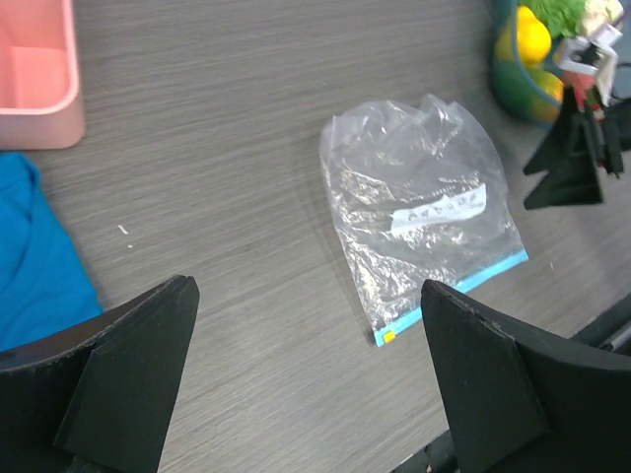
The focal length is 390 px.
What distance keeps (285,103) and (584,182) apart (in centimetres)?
34.6

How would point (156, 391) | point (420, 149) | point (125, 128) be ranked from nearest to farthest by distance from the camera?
point (156, 391)
point (125, 128)
point (420, 149)

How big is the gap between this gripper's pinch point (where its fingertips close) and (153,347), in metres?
0.060

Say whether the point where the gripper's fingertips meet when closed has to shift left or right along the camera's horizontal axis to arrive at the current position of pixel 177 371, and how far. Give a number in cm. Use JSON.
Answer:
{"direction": "left", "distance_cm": 4.3}

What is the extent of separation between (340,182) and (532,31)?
0.396 meters

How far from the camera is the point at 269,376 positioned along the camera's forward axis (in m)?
0.381

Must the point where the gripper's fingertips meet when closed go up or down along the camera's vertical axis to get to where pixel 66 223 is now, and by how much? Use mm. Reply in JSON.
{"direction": "up", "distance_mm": 32}

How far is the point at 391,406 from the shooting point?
41.7cm

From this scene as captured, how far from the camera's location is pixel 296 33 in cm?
49.0

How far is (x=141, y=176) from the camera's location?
0.384 meters

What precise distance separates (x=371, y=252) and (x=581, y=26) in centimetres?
53.6

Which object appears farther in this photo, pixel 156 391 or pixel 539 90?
pixel 539 90

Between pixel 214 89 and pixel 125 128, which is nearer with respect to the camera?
pixel 125 128

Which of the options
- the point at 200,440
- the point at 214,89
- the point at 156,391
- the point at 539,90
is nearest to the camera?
the point at 156,391

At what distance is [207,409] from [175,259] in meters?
0.144

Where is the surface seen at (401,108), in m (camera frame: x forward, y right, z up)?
(0.459, 0.101, 0.154)

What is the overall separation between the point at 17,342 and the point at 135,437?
0.280 m

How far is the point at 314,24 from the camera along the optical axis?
50.3 centimetres

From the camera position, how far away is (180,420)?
0.346 m

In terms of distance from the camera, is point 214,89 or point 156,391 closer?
point 156,391

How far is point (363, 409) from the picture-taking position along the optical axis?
15.96 inches

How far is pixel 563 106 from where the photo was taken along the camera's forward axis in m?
0.467

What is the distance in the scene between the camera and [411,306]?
453mm

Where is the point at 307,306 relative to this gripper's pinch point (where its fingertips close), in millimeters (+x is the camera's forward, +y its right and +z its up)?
(261, -7, -54)

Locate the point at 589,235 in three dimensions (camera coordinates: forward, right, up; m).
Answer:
(0.589, 0.419, 0.006)

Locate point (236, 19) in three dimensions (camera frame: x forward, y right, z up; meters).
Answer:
(0.464, -0.097, 0.265)

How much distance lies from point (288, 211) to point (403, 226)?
0.132 metres
